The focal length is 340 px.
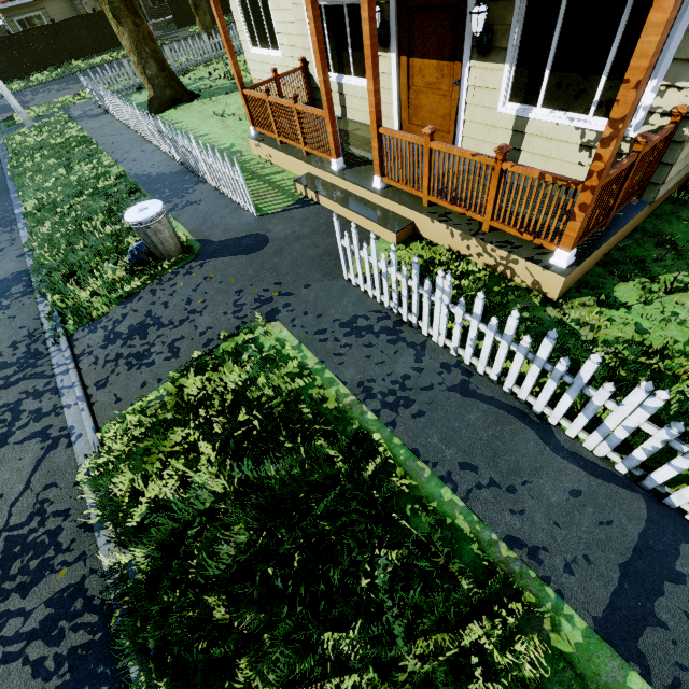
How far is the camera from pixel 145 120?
31.5ft

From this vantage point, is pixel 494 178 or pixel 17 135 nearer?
pixel 494 178

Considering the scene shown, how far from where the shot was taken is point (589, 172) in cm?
335

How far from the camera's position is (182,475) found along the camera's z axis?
3.80 meters

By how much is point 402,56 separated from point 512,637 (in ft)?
27.3

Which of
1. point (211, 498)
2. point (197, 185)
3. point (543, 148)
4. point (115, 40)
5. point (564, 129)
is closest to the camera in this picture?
point (211, 498)

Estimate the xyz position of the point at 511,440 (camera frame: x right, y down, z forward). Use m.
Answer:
(1.65, 0.95, 3.40)

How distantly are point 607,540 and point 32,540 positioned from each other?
18.0 feet

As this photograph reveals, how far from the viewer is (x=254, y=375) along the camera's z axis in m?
4.44

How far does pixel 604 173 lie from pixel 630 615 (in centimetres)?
371

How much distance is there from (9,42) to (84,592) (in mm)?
35838

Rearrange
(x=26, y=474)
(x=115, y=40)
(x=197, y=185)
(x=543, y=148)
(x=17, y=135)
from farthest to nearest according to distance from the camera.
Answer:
1. (x=115, y=40)
2. (x=17, y=135)
3. (x=197, y=185)
4. (x=543, y=148)
5. (x=26, y=474)

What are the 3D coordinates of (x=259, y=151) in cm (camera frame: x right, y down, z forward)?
(-207, -472, 842)

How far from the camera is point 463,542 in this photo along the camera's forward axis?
9.67ft

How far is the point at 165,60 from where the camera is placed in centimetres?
1223

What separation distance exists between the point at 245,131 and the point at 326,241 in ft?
20.7

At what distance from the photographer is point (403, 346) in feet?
14.2

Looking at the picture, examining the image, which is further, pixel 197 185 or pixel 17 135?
pixel 17 135

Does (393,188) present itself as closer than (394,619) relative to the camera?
No

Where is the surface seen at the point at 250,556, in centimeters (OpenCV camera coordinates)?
(-82, 184, 300)

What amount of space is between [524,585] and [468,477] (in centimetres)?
87

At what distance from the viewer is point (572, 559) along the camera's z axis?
9.02 ft

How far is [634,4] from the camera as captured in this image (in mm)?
3773
